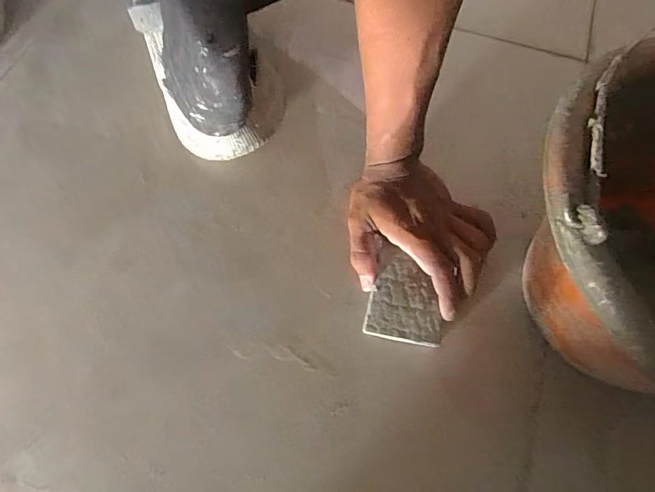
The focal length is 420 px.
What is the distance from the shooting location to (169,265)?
37.0 cm

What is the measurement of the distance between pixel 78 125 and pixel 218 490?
0.360 m

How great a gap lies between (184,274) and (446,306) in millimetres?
224

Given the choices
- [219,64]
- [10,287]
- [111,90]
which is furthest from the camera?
[111,90]

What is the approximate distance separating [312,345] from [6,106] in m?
0.405

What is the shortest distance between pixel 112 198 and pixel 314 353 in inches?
9.28

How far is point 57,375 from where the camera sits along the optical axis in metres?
0.329

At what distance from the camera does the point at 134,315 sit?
1.150ft

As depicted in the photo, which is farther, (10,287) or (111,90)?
(111,90)

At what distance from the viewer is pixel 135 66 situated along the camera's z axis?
0.467 meters

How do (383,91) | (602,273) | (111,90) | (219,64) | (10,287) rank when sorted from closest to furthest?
(602,273) → (219,64) → (383,91) → (10,287) → (111,90)

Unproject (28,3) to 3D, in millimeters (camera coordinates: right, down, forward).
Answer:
(-336, -273, 472)

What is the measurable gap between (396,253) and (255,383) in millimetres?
158

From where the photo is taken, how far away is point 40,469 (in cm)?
30.4

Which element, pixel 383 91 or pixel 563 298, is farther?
pixel 383 91

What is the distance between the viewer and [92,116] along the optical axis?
422 millimetres

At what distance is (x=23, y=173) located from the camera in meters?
0.402

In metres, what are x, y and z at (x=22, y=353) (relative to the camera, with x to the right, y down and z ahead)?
(-0.245, 0.087, 0.337)

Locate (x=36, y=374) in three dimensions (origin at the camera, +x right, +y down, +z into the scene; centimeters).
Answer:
(-22.9, 10.1, 33.0)

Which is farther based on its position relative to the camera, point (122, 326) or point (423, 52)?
point (122, 326)

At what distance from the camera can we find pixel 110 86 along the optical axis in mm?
447

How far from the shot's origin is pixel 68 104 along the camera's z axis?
430 millimetres

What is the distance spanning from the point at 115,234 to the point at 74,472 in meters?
0.189
